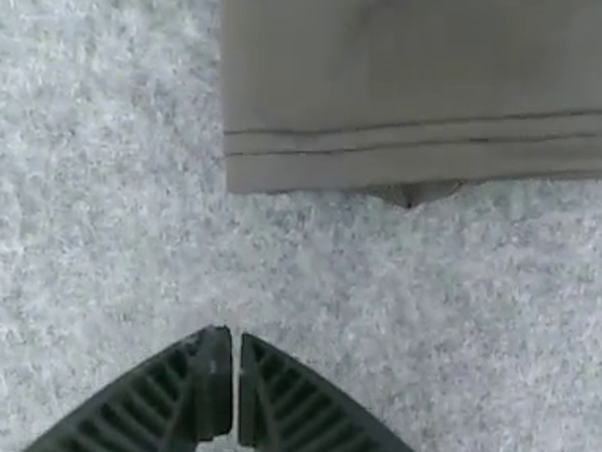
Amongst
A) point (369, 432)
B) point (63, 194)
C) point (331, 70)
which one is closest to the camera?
point (369, 432)

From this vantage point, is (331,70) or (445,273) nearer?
(331,70)

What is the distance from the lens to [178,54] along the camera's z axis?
9.53 inches

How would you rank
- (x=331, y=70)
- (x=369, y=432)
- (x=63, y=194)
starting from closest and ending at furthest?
(x=369, y=432) → (x=331, y=70) → (x=63, y=194)

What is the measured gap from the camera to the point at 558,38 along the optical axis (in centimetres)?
22.2

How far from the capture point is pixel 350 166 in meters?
0.217

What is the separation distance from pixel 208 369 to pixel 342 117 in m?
0.115

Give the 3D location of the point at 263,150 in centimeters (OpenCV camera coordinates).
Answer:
(-1.1, -2.3, 21.4)

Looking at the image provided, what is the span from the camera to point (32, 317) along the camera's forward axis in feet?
0.816

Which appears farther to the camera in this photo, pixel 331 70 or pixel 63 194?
pixel 63 194

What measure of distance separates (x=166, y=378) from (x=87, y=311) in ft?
0.465

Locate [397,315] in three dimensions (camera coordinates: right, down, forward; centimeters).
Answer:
(3.5, 3.2, 25.6)

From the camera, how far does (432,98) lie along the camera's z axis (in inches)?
8.70

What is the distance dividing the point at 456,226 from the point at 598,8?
0.082 m

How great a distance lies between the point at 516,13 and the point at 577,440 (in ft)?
0.507

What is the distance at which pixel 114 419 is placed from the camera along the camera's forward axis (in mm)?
105

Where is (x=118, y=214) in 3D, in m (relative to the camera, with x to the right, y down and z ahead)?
(-0.064, -0.004, 0.247)

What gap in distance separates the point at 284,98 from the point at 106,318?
0.102 meters

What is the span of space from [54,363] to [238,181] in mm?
99

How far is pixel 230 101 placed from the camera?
217 millimetres

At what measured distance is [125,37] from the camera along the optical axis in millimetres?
241

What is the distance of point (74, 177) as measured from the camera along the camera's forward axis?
24.5 centimetres

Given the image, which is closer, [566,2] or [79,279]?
[566,2]
